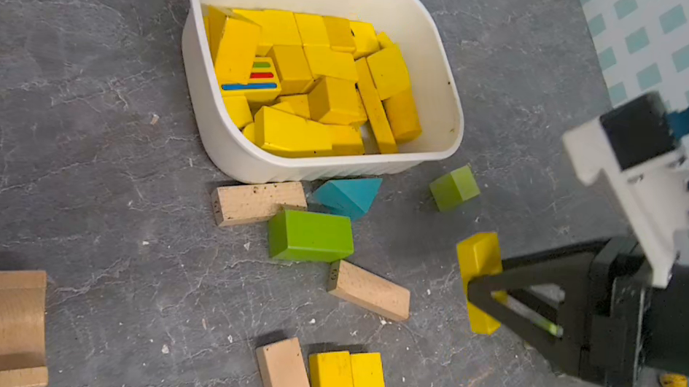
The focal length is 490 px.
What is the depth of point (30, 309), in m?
0.28
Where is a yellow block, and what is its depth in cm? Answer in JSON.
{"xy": [330, 367], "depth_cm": 36.1}
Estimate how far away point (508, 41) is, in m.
0.64
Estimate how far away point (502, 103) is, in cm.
59.7
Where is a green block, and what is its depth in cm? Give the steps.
Pixel: (310, 237)
Endpoints: (269, 233), (352, 238)
Size in the image = √((352 - 269)² + (238 - 233)²) = 83 px
Actual size ≈ 6.5 cm
Depth = focal length · actual size / size in the image = 490 · 6.5 / 83 = 38.4 cm
